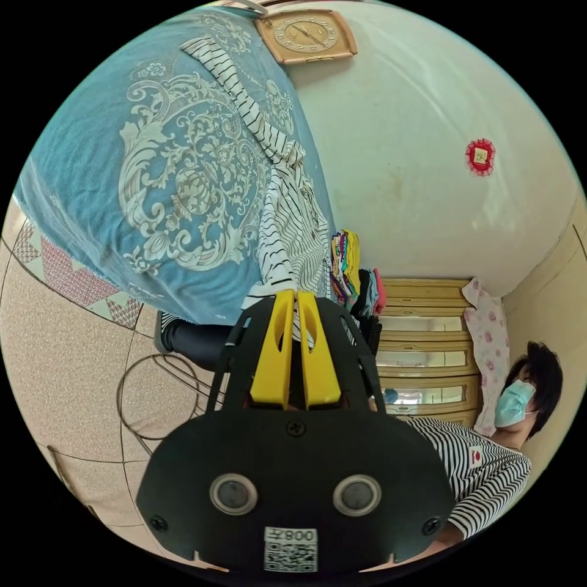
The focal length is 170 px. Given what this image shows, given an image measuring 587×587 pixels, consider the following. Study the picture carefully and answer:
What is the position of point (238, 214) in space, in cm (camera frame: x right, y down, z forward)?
(-16.8, -24.7, 44.6)

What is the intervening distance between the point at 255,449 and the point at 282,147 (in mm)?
849

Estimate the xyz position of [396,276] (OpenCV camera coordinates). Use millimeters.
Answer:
(1904, -441, 2920)

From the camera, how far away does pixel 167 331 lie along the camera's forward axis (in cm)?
87.0

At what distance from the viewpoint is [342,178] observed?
57.41 inches

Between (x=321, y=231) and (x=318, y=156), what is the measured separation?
0.73 metres

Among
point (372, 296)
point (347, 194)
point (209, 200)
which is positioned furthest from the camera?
point (372, 296)

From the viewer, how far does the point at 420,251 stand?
85.32 inches

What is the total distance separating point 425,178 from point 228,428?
216.6cm

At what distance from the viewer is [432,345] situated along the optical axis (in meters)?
2.26

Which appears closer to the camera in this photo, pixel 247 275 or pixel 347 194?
pixel 247 275

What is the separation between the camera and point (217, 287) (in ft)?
1.35

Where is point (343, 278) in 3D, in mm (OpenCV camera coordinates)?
(496, -222, 1734)

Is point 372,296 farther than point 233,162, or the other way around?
point 372,296

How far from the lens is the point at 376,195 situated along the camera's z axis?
1.56 metres

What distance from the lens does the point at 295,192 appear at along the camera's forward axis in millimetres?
767

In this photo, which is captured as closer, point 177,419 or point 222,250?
point 222,250

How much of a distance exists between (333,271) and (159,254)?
1.62m

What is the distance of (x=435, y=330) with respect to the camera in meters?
2.33

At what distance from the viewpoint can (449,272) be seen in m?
2.39

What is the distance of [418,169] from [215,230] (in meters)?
1.92

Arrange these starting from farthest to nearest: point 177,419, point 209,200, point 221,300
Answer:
point 177,419
point 221,300
point 209,200

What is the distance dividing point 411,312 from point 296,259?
263.9 cm
